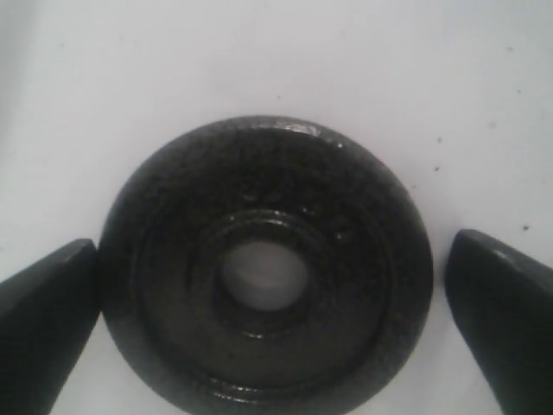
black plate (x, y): 165,260
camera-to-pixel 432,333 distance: 13.9 centimeters
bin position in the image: not in this picture
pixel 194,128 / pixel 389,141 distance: 5.9 centimeters
